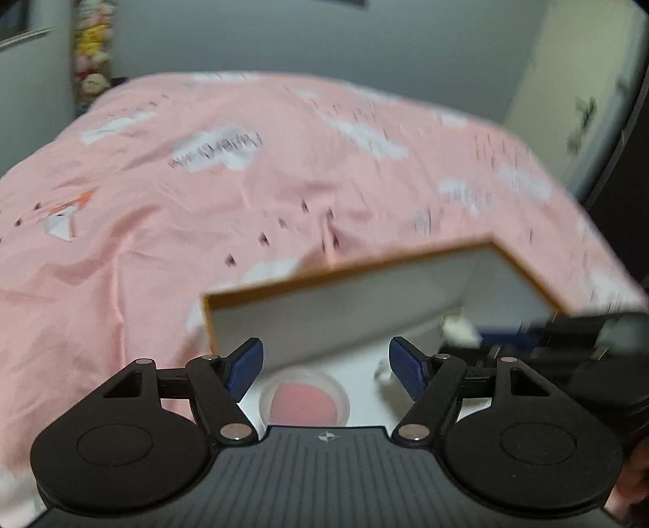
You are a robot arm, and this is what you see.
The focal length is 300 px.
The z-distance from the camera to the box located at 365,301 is 268 millimetres.
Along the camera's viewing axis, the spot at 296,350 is 266 millimetres out.
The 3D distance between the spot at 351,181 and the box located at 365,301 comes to 294 millimetres.
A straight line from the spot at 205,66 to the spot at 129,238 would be 1783 millimetres long.
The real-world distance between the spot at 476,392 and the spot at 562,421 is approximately 39 millimetres.
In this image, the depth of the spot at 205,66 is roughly 1469 millimetres.
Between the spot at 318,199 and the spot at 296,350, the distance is 266 millimetres.
